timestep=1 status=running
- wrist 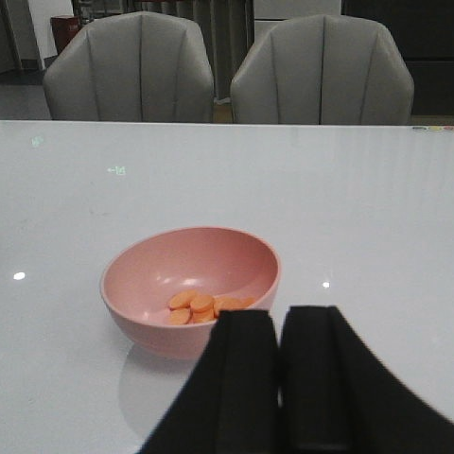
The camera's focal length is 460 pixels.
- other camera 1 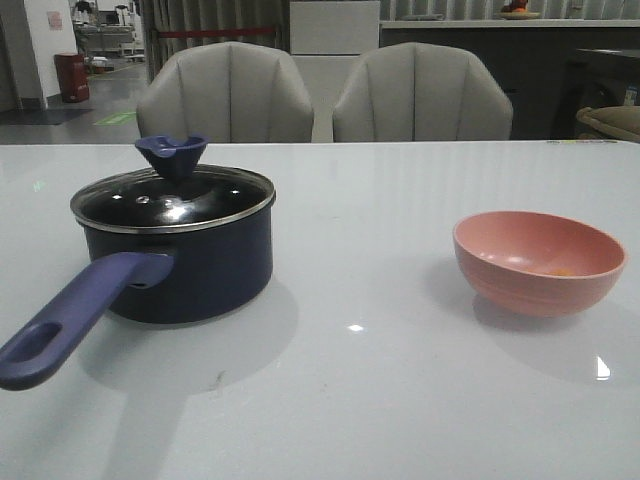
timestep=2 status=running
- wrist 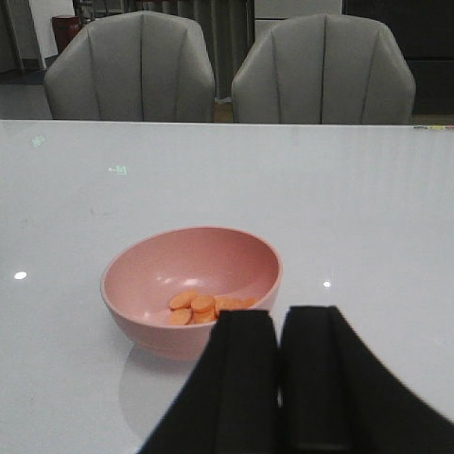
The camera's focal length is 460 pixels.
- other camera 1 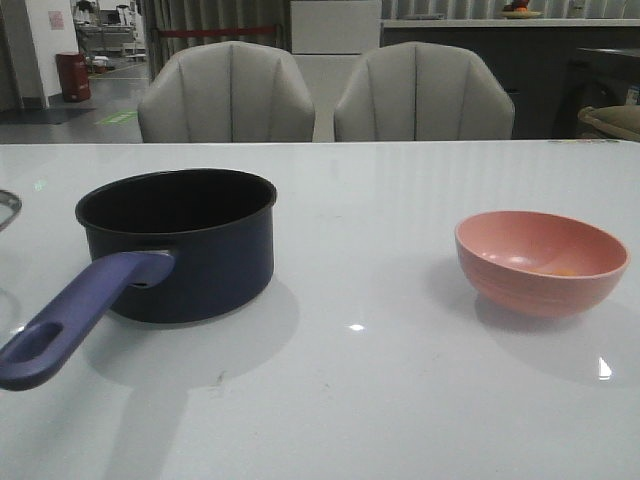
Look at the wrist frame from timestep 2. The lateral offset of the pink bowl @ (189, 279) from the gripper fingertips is 8 cm left.
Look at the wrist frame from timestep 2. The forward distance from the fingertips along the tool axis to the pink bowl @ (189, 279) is 27 cm.
